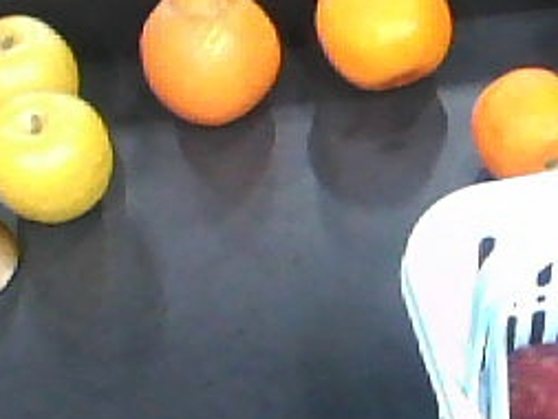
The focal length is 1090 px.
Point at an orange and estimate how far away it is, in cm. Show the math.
Pixel: (210, 43)
Endpoints: (158, 2), (260, 103)
Apparent span = √((260 - 158)² + (103 - 2)²) = 144 px
True span ≈ 9.2 cm
Distance from the camera = focal length · true span / apparent span = 1090 · 9.2 / 144 = 69.6 cm
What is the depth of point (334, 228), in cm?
70.9
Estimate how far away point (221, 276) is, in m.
0.68
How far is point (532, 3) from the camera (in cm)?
83.9
